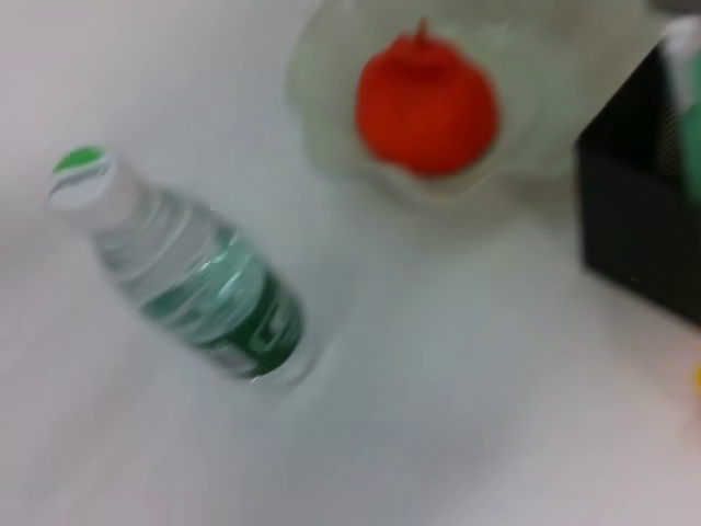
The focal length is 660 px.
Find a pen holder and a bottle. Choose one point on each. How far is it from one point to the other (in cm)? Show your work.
Pen holder: pixel (641, 227), depth ≈ 28.2 cm
Bottle: pixel (179, 260), depth ≈ 28.0 cm
Gap across the image ≈ 19.5 cm
Depth gap = 28.2 - 28.0 = 0.2 cm
Distance = √(gap across the image² + depth gap²) = √(19.5² + 0.2²) = 19.5 cm
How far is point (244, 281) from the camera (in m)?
0.31
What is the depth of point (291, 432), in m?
0.36
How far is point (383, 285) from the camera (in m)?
0.39
